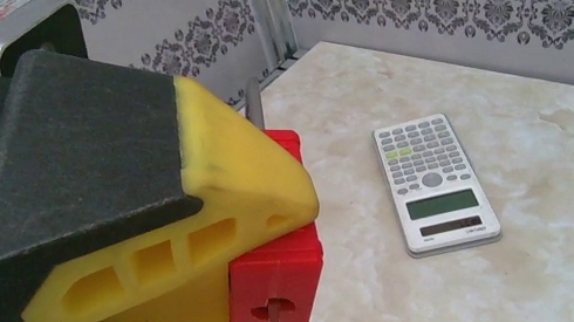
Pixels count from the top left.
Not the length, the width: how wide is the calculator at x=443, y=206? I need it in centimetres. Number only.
7.8

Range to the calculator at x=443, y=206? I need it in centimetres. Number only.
41.1

